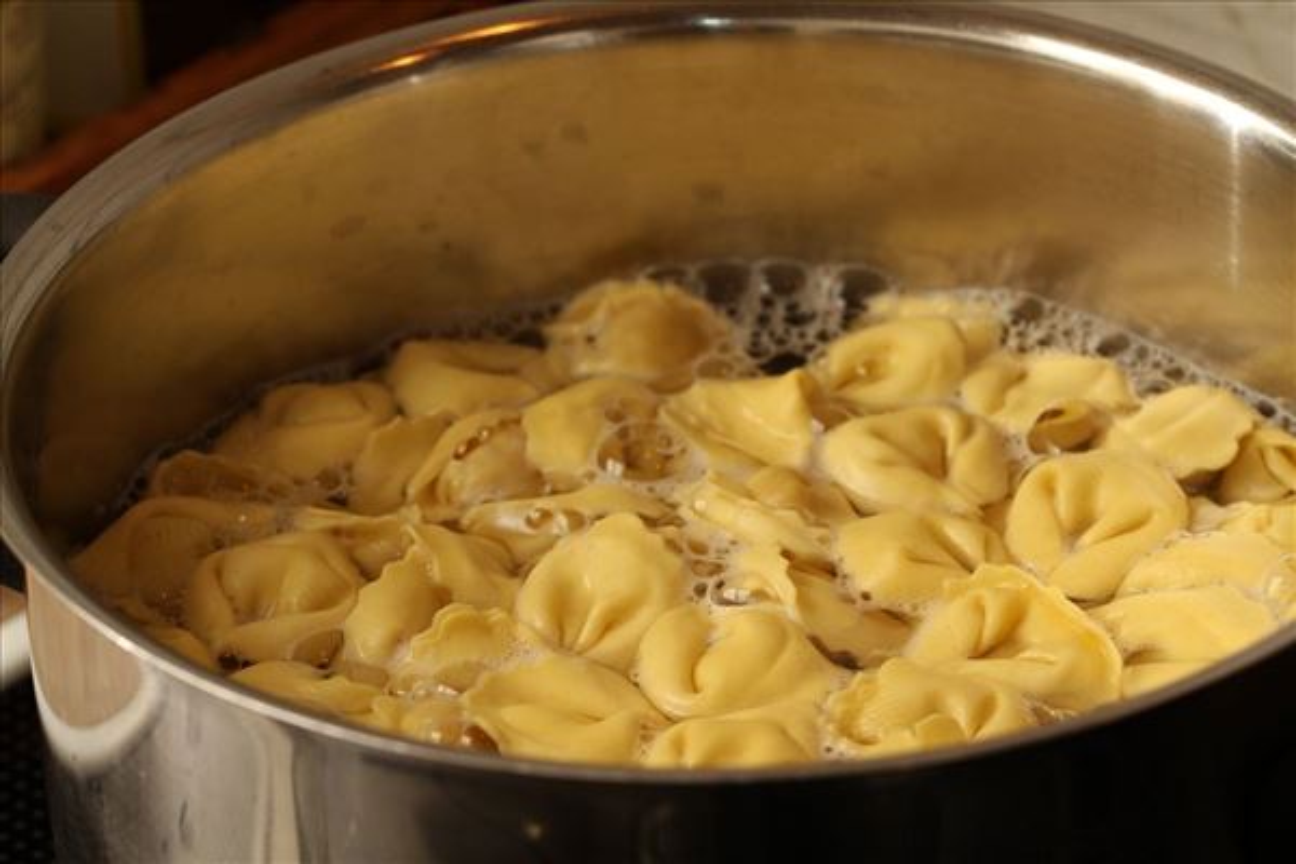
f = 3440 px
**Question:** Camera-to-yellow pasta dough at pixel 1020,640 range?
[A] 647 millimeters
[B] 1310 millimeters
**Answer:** [A]

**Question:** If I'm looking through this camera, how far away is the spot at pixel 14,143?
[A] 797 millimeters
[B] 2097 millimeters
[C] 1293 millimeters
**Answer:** [A]

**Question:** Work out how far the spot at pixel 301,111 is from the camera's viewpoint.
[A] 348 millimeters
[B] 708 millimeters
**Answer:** [B]

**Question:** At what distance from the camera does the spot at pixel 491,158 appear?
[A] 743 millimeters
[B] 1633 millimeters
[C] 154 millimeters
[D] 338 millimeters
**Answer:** [A]

